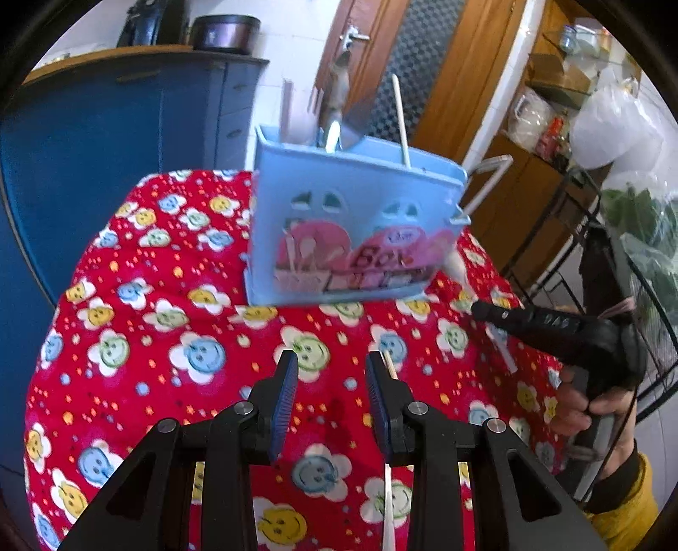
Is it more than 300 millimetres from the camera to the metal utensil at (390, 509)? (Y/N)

N.

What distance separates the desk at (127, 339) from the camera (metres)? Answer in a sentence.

The range from the camera to the desk at (127, 339) is 0.147 metres.

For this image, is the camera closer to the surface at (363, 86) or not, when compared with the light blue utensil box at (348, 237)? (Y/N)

N.

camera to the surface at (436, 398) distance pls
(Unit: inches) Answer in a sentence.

The distance from the camera to the surface at (436, 398) is 7.6 inches.

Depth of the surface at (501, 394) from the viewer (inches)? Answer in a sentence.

Along the camera's viewing axis, the surface at (501, 394) is 8.0 inches out.

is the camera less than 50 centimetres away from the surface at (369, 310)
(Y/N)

Y.

